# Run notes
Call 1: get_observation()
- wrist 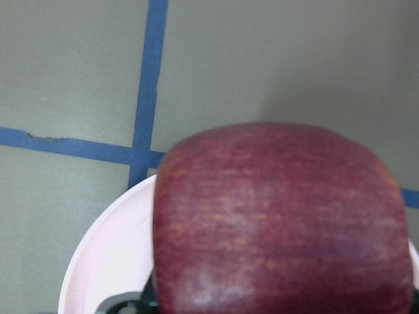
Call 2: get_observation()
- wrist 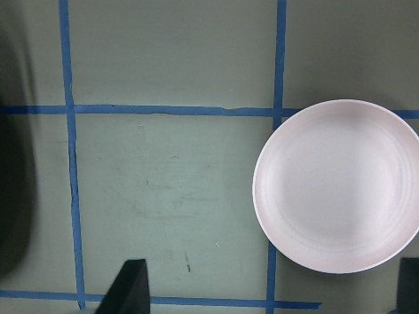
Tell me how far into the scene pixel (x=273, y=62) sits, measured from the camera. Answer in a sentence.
It's roughly 46.2 cm from the lens.
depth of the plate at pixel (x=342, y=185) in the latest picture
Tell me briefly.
Approximately 47.1 cm.
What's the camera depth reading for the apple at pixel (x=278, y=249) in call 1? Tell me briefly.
9.5 cm, roughly.
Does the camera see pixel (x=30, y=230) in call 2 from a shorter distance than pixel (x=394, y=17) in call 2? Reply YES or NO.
NO.
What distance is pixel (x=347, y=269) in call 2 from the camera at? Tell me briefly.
46.9 cm from the camera.
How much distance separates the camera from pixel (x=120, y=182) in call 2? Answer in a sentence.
That's 50.6 cm.
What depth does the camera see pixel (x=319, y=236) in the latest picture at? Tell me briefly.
48.2 cm.
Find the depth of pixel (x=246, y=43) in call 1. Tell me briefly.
Depth: 21.7 cm.
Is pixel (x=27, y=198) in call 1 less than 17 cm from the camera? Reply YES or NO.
NO.
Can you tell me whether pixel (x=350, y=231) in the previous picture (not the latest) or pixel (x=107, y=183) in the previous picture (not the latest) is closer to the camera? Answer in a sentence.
Pixel (x=350, y=231) in the previous picture (not the latest) is closest.
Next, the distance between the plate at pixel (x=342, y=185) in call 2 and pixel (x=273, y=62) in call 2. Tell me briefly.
About 16.1 cm.
